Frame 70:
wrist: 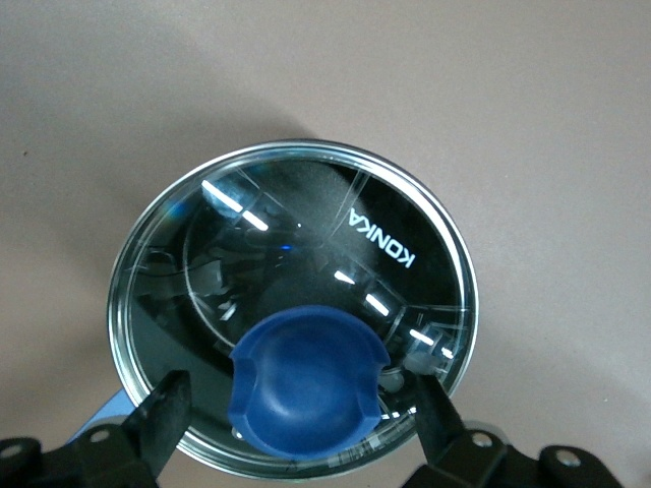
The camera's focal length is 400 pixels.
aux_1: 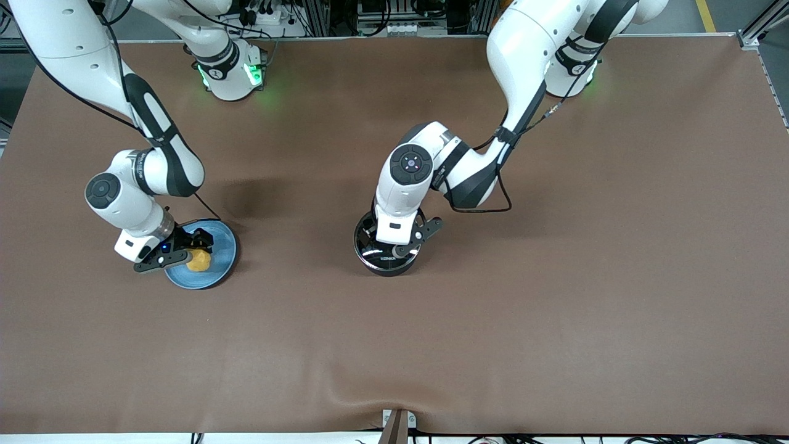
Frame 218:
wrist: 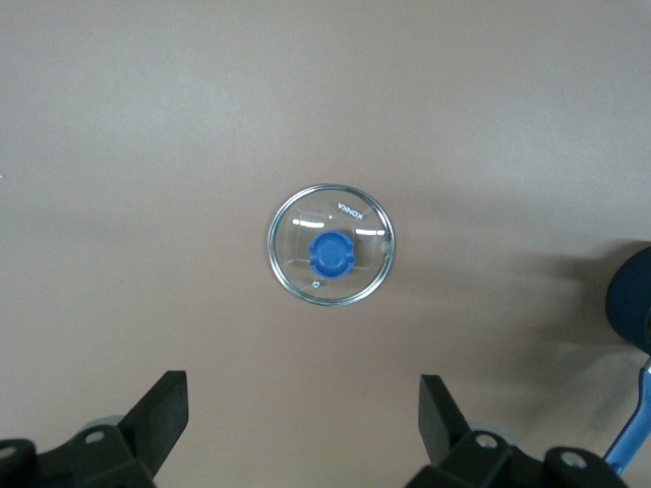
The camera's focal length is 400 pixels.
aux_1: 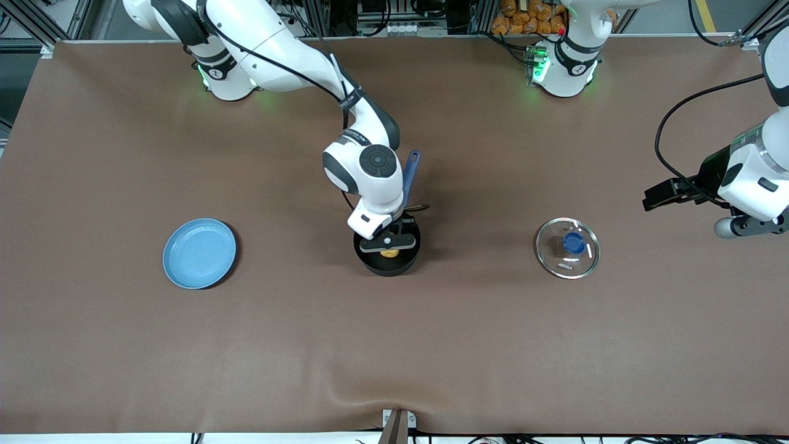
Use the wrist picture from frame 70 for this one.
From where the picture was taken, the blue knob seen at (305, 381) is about 14.2 centimetres away.
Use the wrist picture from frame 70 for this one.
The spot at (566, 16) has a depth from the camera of 24.1 centimetres.
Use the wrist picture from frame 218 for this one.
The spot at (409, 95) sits 50.6 centimetres from the camera.
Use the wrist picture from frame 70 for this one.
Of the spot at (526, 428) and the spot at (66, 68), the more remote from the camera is the spot at (526, 428).
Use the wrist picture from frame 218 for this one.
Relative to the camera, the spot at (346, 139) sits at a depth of 51.8 centimetres.
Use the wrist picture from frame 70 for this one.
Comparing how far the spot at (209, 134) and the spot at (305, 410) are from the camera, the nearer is the spot at (305, 410).
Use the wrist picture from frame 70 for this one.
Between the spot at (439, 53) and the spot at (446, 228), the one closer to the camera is the spot at (446, 228).
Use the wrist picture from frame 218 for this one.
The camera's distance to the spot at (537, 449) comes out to 63.0 centimetres.
